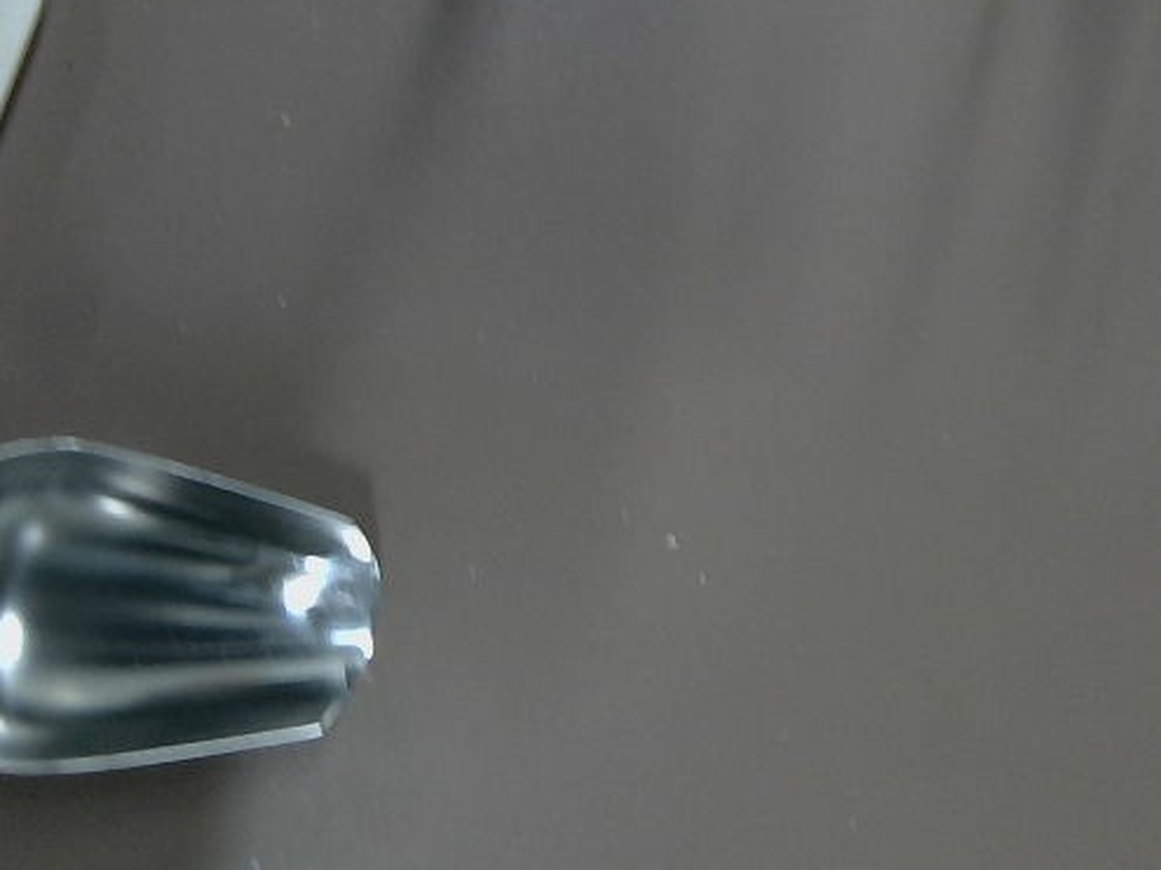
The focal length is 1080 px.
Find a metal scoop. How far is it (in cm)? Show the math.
Position in the image: (80, 608)
Edge pixels: (77, 442), (77, 770)
Apparent size = 770 - 442 = 328 px
Real size ≈ 9.9 cm
Distance from the camera = focal length · real size / apparent size = 1080 · 9.9 / 328 = 32.6 cm
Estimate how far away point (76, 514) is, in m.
0.340
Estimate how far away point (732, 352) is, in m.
0.393
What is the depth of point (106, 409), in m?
0.365
